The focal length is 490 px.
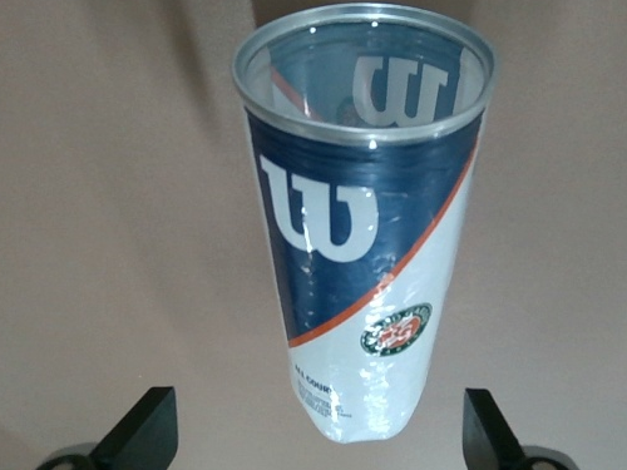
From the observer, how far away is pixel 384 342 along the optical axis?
0.179m

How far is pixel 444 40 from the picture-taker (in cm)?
14.8

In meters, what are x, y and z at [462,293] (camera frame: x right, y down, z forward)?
(0.086, 0.034, 0.277)

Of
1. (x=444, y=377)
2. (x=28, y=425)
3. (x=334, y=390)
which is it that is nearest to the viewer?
(x=334, y=390)

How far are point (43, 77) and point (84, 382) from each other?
24.0 cm

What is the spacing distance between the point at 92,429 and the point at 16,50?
328mm

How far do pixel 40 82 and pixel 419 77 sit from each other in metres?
0.137

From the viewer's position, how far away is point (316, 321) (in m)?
0.174

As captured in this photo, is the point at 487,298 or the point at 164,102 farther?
the point at 487,298

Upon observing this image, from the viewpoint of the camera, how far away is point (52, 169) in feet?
0.702

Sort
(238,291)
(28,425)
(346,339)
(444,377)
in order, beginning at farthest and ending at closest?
1. (28,425)
2. (444,377)
3. (238,291)
4. (346,339)

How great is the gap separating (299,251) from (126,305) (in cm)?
17.3

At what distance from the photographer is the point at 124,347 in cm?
31.7

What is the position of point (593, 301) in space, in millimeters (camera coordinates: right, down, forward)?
(170, 40, 282)

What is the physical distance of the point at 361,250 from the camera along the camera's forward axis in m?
0.140

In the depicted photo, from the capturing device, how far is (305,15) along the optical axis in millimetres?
146

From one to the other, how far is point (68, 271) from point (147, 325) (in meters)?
0.058

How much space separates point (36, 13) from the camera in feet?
0.547

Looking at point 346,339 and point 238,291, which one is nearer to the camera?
point 346,339

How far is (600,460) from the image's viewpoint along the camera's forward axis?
48.5 cm

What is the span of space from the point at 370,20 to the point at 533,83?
74 millimetres

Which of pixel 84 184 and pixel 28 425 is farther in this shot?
pixel 28 425

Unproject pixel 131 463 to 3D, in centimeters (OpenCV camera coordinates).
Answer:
(-4.5, 5.7, 12.4)
